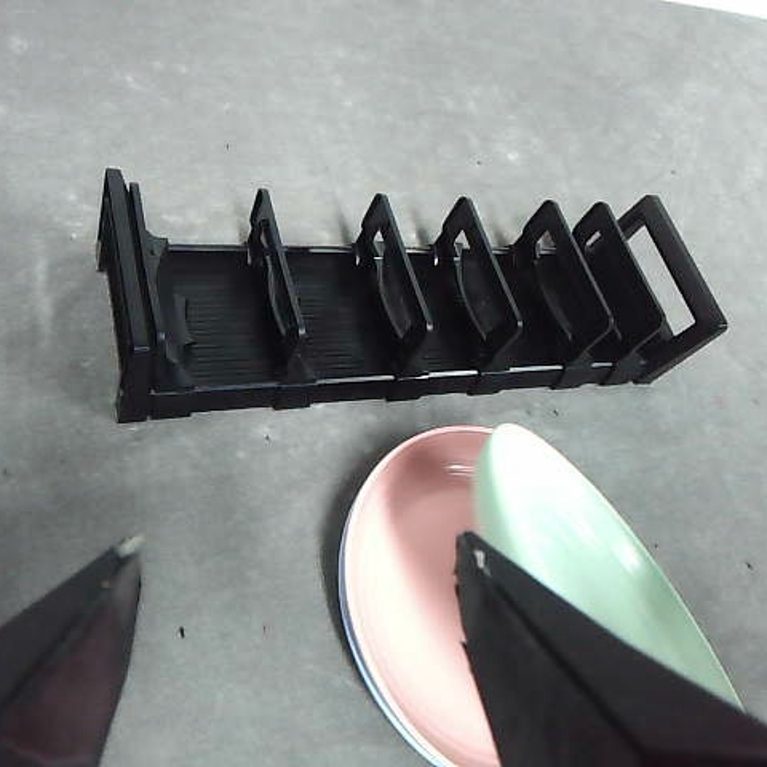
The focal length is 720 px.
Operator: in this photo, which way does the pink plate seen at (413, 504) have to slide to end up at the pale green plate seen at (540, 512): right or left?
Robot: right
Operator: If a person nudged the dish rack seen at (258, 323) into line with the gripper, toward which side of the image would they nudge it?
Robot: right
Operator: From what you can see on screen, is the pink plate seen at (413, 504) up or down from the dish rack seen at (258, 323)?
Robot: down
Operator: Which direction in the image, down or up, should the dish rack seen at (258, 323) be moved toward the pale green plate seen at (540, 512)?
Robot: down
